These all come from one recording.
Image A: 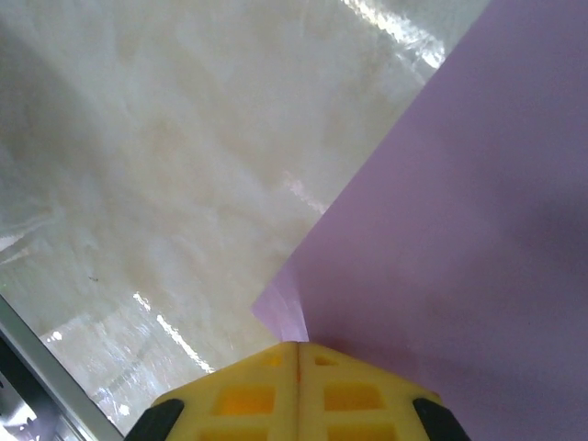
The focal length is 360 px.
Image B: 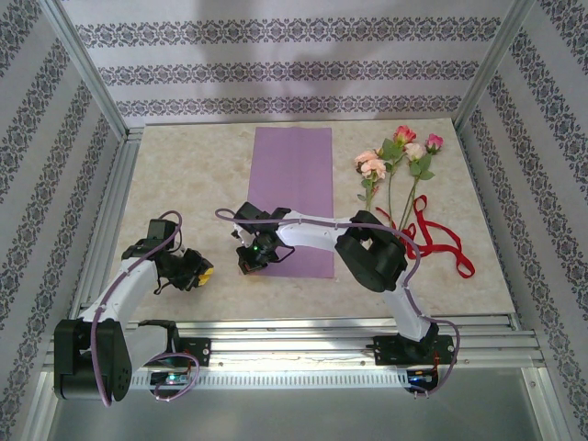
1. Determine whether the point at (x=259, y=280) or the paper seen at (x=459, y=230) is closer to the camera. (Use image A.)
the paper seen at (x=459, y=230)
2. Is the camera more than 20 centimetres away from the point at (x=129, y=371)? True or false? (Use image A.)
false
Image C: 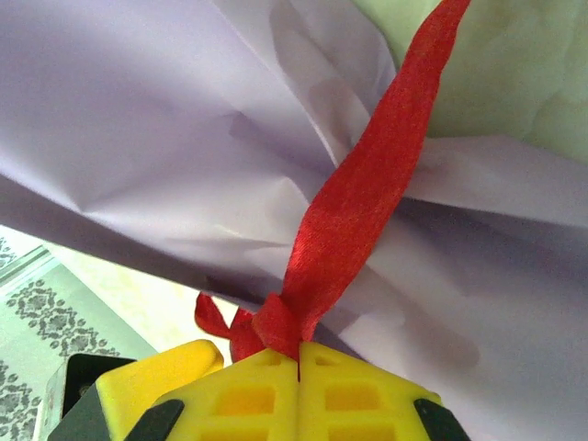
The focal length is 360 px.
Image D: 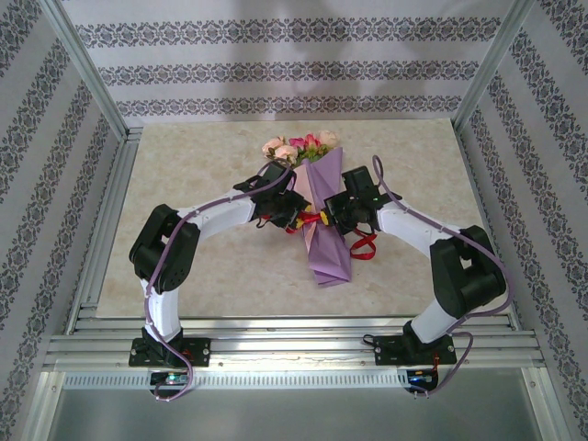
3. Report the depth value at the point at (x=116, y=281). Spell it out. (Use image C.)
fifty-one centimetres
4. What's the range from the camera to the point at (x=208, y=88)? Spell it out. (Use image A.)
nine centimetres
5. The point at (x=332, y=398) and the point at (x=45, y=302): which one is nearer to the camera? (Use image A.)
the point at (x=332, y=398)
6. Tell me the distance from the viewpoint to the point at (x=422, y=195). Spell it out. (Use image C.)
ten centimetres
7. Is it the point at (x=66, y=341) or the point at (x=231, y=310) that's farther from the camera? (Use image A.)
the point at (x=66, y=341)
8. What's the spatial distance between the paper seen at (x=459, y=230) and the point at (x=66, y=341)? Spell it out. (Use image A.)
eighteen centimetres
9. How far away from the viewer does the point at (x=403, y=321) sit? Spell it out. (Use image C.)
nine centimetres
